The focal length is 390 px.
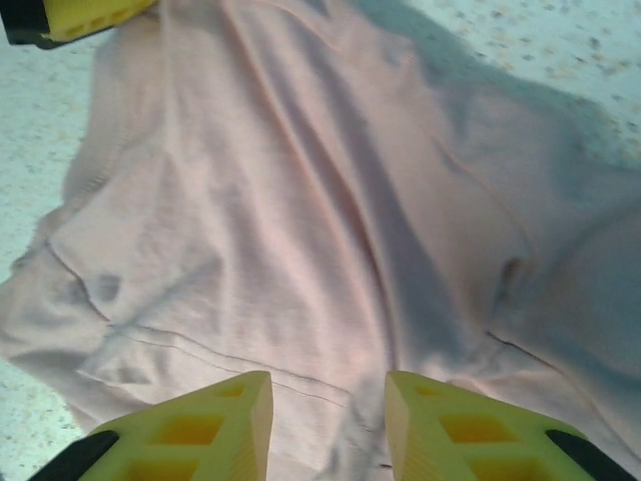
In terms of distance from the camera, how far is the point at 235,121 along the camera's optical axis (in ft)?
0.566

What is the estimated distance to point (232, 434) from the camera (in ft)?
0.206

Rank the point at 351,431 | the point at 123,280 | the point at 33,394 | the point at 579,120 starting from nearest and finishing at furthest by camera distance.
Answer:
the point at 579,120 < the point at 351,431 < the point at 123,280 < the point at 33,394

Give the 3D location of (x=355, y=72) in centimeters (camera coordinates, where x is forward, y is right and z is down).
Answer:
(15.6, 1.3, -6.9)

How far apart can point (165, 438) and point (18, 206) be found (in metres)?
0.284

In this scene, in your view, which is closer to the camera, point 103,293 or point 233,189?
point 233,189

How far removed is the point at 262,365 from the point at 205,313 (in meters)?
0.036

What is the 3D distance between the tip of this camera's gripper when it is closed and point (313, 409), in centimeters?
7.4

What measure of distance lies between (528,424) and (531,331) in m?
0.076

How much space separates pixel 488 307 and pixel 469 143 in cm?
5.8

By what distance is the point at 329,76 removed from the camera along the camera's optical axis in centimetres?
15.9

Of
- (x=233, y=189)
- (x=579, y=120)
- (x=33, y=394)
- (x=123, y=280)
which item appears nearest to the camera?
(x=579, y=120)

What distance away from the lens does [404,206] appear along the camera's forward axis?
0.145m

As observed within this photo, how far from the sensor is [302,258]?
0.525ft

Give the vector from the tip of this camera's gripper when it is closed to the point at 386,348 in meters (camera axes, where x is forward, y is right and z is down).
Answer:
(0.051, 0.022, 0.003)

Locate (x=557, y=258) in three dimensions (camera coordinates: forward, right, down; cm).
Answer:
(12.9, 7.8, 0.4)

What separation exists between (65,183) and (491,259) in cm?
25.7

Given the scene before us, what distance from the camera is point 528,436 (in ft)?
0.200

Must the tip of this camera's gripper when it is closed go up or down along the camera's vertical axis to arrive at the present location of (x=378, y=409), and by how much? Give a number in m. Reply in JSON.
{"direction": "down", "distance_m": 0.028}

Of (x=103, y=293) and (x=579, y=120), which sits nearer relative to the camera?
(x=579, y=120)

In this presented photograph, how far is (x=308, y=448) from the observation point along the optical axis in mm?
164

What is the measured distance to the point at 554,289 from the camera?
0.424 ft

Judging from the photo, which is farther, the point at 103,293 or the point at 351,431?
the point at 103,293

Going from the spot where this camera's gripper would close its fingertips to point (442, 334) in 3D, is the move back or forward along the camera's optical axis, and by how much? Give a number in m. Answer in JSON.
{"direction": "forward", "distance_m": 0.044}

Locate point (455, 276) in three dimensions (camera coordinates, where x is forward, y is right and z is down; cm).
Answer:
(13.7, 4.7, 1.1)

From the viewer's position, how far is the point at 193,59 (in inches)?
7.30

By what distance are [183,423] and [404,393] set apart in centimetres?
4.2
